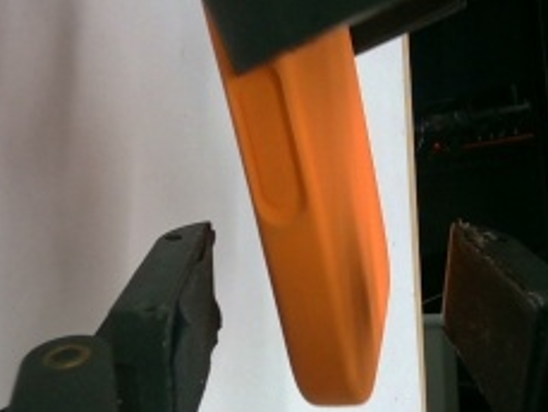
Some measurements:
Along the viewing direction, how far away is point (510, 228)?
Options: 51.3 cm | 177.9 cm | 117.5 cm | 77.6 cm

177.9 cm

dist point (424, 178) to point (108, 269)?
Options: 329.5 cm | 196.5 cm | 552.6 cm

196.5 cm

Is it more than 24 cm from the camera to point (99, 118)?
Options: Yes | No

No

